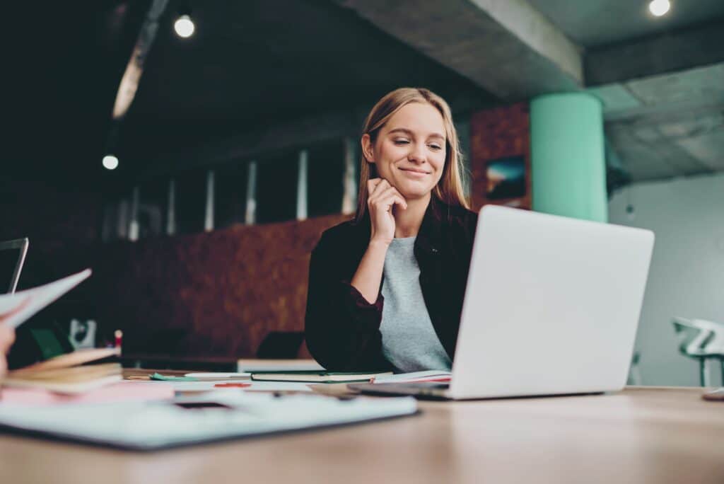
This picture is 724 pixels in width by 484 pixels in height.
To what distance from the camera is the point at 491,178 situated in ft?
21.0

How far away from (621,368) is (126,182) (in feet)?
33.0

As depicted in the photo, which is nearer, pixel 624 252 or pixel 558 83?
pixel 624 252

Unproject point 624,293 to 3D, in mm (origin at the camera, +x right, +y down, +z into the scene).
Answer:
(446, 87, 1060)

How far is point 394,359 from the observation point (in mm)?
1626

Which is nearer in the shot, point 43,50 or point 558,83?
point 43,50

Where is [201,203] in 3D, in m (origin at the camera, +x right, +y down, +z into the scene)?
(-2.42, -0.58, 9.40)

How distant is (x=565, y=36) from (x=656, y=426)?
5675 millimetres

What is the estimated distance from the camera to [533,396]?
1.01 meters

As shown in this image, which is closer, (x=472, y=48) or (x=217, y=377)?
(x=217, y=377)

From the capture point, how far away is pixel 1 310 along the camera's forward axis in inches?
26.7

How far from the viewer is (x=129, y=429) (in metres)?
0.42

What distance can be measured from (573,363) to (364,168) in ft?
3.43

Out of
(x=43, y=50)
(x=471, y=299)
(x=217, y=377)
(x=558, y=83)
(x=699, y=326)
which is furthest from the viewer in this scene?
(x=699, y=326)

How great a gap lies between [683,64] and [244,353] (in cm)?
559

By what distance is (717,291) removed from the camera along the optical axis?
8.90 meters

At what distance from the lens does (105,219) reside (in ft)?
33.6

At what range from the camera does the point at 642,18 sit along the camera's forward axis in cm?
532

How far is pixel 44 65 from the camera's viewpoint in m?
4.57

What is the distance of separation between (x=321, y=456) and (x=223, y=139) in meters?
8.68

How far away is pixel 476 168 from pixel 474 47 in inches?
64.8

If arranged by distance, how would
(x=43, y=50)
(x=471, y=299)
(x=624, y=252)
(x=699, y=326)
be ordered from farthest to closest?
(x=699, y=326) > (x=43, y=50) > (x=624, y=252) > (x=471, y=299)

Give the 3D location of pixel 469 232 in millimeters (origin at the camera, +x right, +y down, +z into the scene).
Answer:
(301, -27, 1750)
